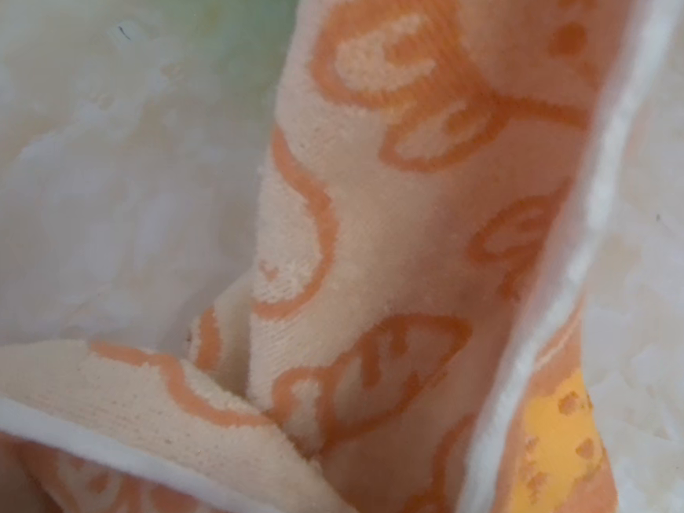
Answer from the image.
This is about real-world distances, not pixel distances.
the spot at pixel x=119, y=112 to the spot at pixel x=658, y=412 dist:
23.6 centimeters
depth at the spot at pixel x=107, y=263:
21.2 centimeters
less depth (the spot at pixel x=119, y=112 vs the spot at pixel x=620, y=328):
The spot at pixel x=620, y=328
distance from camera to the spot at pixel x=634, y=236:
19.9 centimeters
